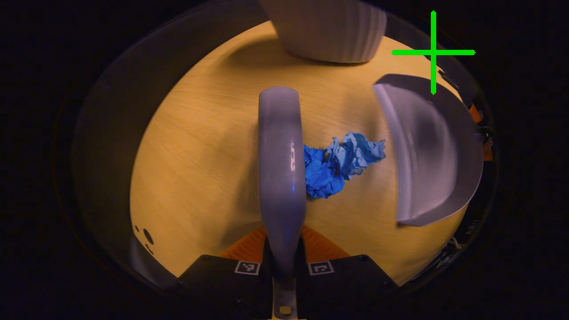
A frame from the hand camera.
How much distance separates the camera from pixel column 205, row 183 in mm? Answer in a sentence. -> In this image, the depth of pixel column 205, row 183 is roughly 159 millimeters.
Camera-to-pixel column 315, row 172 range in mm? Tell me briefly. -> Pixel column 315, row 172 sits 123 millimeters from the camera.
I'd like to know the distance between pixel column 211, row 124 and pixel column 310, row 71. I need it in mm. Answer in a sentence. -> Pixel column 211, row 124 and pixel column 310, row 71 sit about 173 millimeters from each other.
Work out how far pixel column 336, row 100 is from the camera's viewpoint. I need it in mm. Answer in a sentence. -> The camera is separated from pixel column 336, row 100 by 158 millimeters.
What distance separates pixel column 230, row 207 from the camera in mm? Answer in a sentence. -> The range from the camera to pixel column 230, row 207 is 150 millimeters.
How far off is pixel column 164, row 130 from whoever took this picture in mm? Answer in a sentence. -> Relative to the camera, pixel column 164, row 130 sits at a depth of 188 millimeters.
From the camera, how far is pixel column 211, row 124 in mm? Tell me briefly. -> Pixel column 211, row 124 sits 174 millimeters from the camera.
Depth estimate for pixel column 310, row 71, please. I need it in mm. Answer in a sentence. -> The photo places pixel column 310, row 71 at a depth of 173 millimeters.
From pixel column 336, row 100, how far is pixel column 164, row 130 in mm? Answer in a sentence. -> The real-world distance between pixel column 336, row 100 and pixel column 164, row 130 is approximately 291 millimeters.
